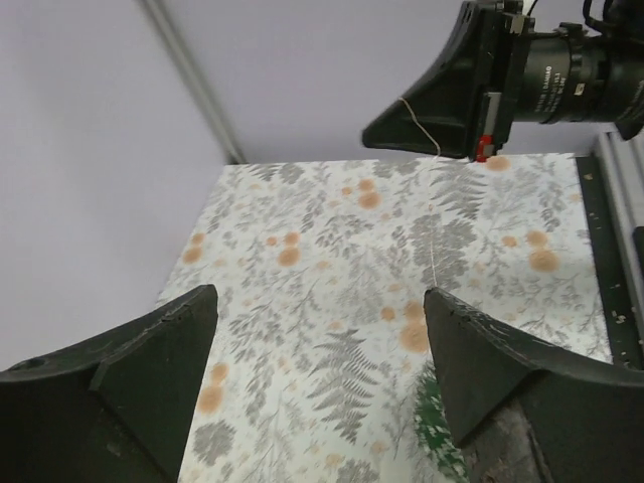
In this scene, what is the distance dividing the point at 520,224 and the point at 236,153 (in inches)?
24.13

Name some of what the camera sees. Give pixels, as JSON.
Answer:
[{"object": "thin thread", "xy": [433, 221]}]

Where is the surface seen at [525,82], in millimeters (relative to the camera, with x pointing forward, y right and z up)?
(254, 132, 107)

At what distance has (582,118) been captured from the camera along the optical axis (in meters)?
0.270

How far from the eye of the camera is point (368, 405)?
515 millimetres

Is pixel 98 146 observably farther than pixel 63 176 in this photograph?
Yes

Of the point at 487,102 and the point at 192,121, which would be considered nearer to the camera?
the point at 487,102

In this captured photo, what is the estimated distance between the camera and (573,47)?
0.251 m

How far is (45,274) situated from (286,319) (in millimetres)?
338

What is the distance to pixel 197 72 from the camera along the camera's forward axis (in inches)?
29.73

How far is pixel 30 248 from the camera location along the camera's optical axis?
497 millimetres

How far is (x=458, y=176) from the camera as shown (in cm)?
70.8

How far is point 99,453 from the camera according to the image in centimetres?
7.3

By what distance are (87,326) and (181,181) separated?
1.049 feet

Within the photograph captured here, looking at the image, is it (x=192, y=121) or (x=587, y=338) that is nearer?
(x=587, y=338)

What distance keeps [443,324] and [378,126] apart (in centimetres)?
21.0

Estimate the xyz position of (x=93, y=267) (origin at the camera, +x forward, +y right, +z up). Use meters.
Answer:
(0.586, -0.347, -0.033)

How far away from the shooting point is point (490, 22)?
239mm
